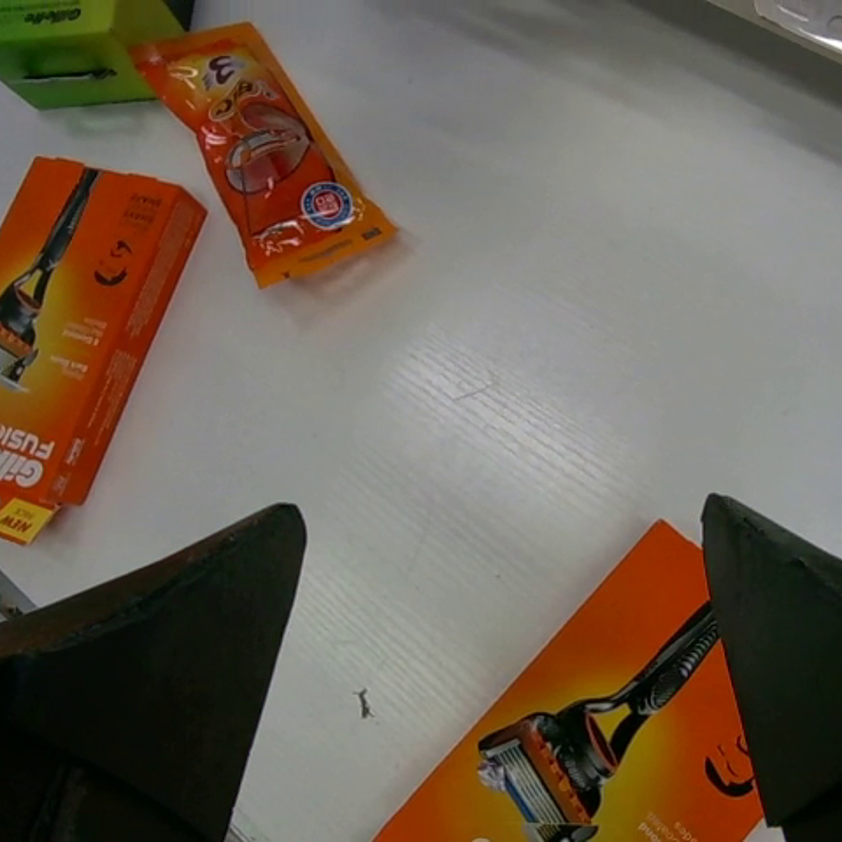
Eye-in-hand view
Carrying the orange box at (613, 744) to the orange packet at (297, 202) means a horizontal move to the left in the frame.
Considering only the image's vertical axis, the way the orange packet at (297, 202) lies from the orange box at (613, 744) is up.
